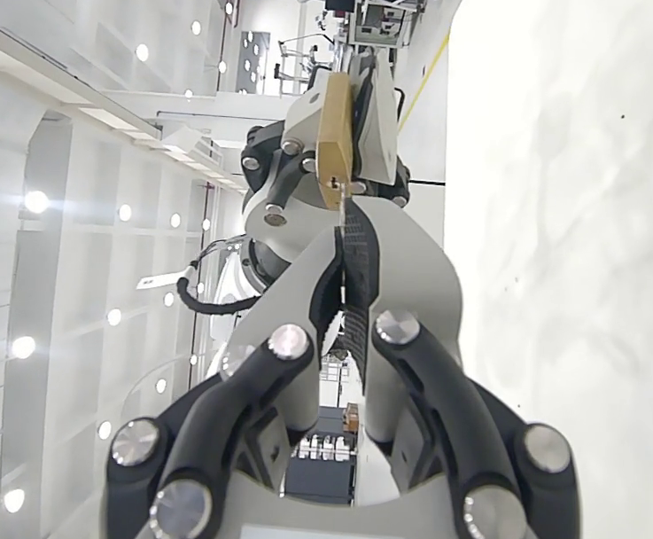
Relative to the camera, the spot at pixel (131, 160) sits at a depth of four hundred sixty-eight centimetres.
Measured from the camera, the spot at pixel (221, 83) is five hundred fifty-seven centimetres away.
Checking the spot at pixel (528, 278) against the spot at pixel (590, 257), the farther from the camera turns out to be the spot at pixel (528, 278).
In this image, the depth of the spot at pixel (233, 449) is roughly seven centimetres.
